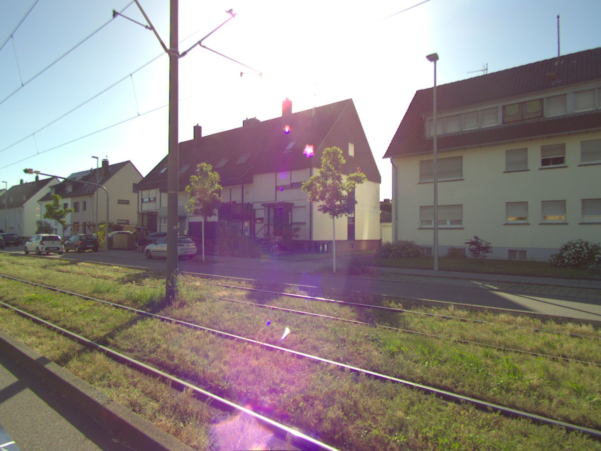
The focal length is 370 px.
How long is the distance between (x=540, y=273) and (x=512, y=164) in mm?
7982

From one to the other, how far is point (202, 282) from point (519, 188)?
16872 millimetres

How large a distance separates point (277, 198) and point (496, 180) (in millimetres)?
15090

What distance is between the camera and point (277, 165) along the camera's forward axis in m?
28.9

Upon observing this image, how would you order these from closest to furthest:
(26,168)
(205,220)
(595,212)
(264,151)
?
(595,212)
(26,168)
(264,151)
(205,220)

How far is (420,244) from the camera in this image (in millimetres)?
22589

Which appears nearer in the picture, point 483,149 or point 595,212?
point 595,212

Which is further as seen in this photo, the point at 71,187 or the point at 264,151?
the point at 71,187

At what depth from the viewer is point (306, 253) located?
2512 centimetres

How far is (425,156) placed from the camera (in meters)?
22.5

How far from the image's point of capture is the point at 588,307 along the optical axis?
790 cm

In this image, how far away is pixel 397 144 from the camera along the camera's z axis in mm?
23423

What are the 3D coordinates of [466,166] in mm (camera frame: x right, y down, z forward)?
(9009, -3139, 21154)

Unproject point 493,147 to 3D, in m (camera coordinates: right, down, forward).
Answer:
(10.04, -3.95, 20.39)

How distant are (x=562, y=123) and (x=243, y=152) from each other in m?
23.5

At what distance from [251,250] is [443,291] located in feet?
50.2

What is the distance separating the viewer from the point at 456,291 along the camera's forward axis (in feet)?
33.1

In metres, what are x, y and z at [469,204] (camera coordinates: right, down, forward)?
(9.12, -1.12, 21.01)

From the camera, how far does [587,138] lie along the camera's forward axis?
1820 cm

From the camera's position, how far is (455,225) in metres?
21.6

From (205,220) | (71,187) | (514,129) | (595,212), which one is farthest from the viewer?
(71,187)

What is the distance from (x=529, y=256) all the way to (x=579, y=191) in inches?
141

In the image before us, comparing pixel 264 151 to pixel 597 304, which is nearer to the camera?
pixel 597 304
